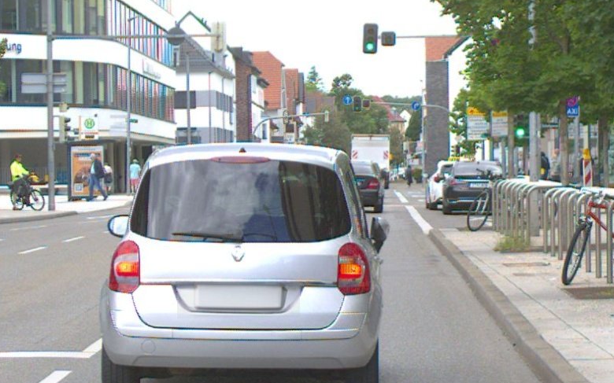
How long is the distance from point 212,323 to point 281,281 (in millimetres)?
456

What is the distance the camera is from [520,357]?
19.6m

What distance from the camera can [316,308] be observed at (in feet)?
49.4

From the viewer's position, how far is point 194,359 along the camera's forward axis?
15158mm

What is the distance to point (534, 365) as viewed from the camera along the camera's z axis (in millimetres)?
18855

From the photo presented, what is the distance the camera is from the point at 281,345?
593 inches

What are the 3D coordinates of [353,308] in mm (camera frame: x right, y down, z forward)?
(259, 652, 15121)

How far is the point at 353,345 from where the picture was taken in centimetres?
1508

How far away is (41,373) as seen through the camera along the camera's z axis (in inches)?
691

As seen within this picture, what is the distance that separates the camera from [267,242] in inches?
598

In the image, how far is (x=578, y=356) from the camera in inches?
713

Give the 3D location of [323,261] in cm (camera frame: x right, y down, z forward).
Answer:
(9, 39, 1515)

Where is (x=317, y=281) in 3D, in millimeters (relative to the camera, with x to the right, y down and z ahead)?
(59, 503, 15084)
